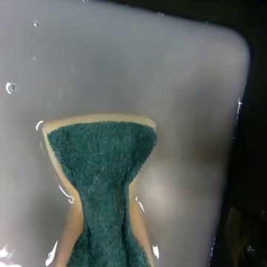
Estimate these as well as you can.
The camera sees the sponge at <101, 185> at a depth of 104 mm.
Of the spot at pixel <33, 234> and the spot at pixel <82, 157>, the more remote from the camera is the spot at pixel <33, 234>.
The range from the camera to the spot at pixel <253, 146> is 140 mm.
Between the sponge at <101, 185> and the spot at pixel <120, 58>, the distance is 70 mm.
